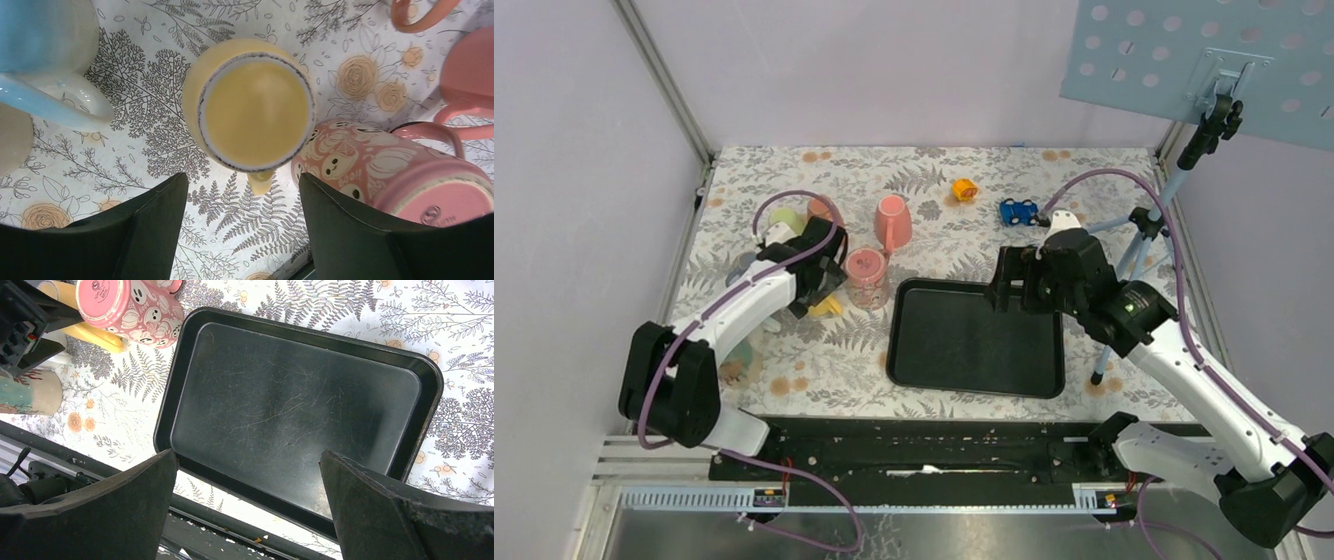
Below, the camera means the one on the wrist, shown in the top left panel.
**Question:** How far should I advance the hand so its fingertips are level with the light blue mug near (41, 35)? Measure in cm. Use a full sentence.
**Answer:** In the pointing direction, the distance still to close between the jaws and the light blue mug near (41, 35) is 4.0 centimetres.

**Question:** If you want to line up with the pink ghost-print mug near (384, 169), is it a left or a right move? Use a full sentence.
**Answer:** Measured against the claw, the pink ghost-print mug near (384, 169) lies right.

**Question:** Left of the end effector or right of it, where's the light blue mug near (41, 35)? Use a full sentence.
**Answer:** Measured against the claw, the light blue mug near (41, 35) lies left.

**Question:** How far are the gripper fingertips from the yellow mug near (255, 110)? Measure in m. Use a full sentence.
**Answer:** The distance from the fingertips to the yellow mug near (255, 110) is 0.049 metres.

